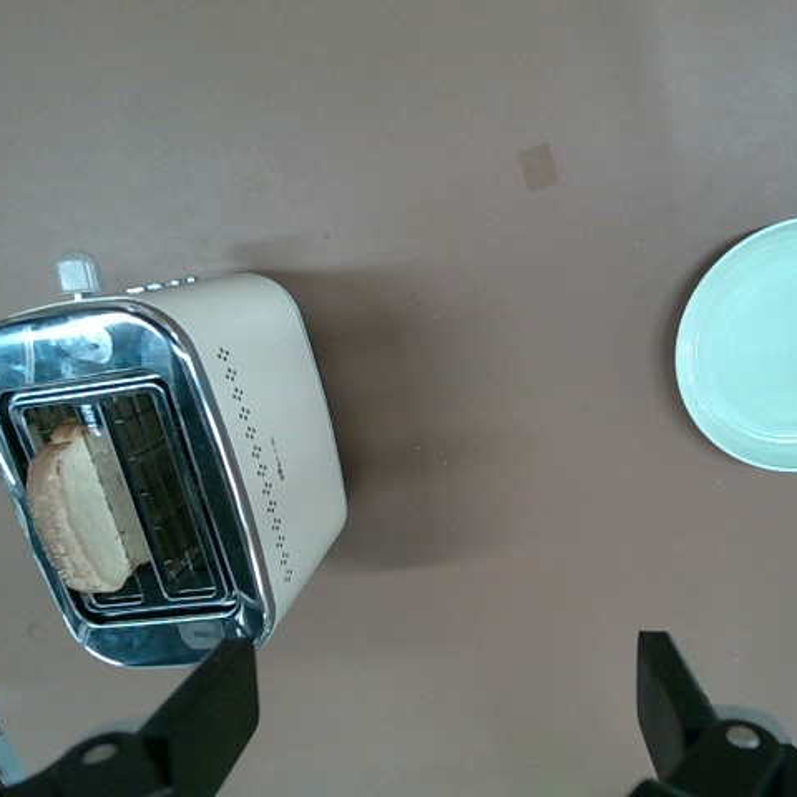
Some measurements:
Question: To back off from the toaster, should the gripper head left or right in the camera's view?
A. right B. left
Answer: A.

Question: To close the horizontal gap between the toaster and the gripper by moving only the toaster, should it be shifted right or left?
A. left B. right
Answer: B.

